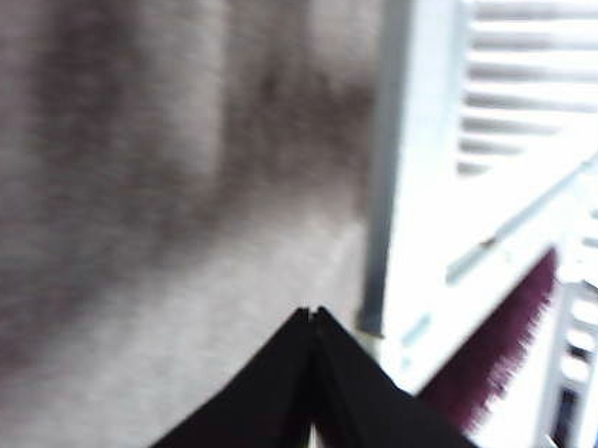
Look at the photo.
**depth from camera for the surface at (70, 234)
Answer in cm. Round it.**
11 cm

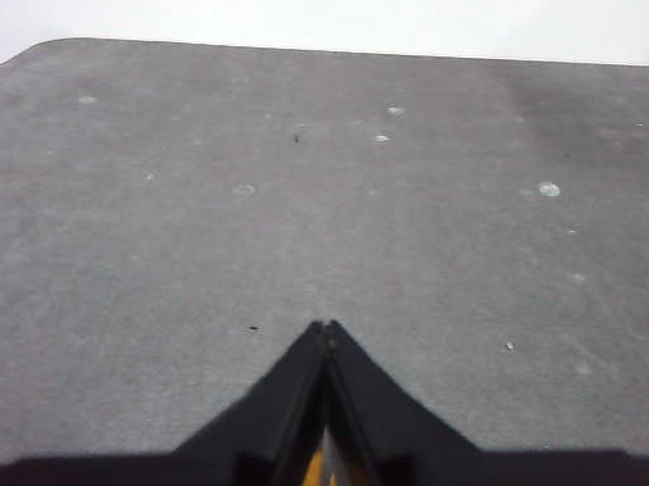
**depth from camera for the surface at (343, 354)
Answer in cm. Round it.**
11 cm

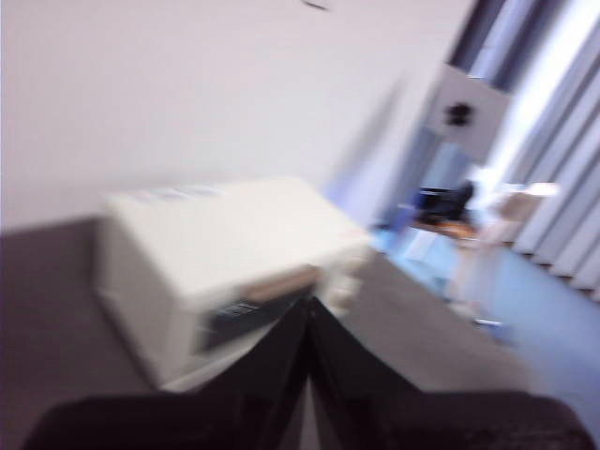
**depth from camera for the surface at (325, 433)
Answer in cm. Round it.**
10 cm

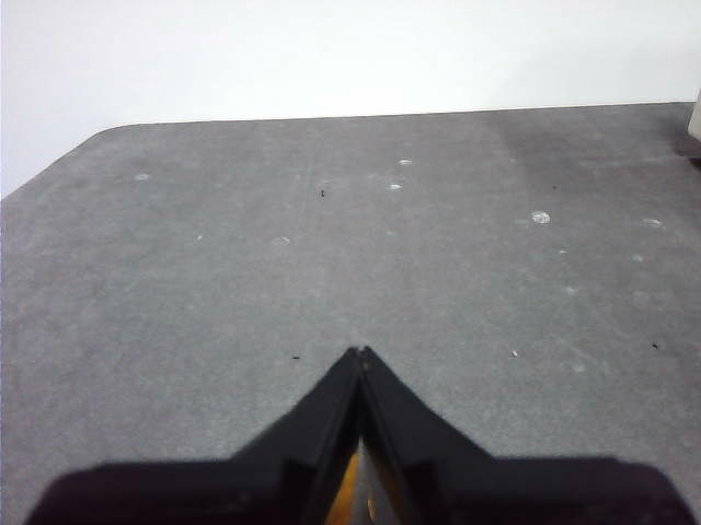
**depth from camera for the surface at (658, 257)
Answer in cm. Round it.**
39 cm

